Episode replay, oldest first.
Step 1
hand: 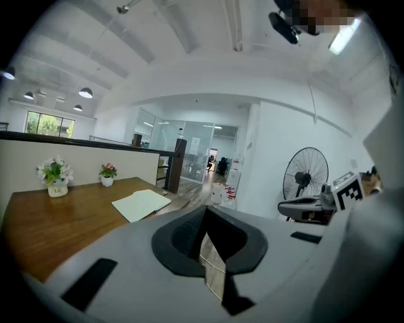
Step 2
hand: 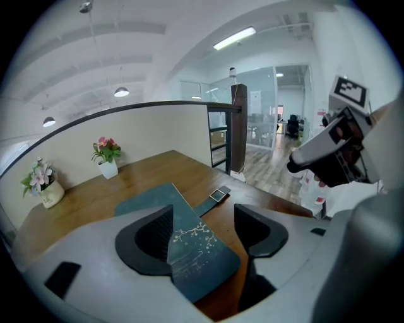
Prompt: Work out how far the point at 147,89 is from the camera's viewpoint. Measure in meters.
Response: It's roughly 3.04 m from the lens.

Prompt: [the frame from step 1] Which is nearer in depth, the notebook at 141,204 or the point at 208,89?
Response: It's the notebook at 141,204.

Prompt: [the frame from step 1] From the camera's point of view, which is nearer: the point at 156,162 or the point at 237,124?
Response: That's the point at 156,162.

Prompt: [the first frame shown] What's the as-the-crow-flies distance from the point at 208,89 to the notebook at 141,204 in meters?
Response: Straight line: 1.84 m.

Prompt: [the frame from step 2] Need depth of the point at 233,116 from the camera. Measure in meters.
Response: Depth: 1.04 m.

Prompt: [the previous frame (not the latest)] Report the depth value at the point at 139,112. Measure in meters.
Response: Roughly 2.98 m from the viewpoint.

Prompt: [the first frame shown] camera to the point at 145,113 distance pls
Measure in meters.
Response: About 3.19 m.

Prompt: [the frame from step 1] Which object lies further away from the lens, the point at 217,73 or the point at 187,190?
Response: Farther: the point at 187,190

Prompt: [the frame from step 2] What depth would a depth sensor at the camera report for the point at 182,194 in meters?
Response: Close to 0.20 m.

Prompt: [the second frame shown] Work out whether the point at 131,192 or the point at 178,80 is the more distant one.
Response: The farther one is the point at 178,80.

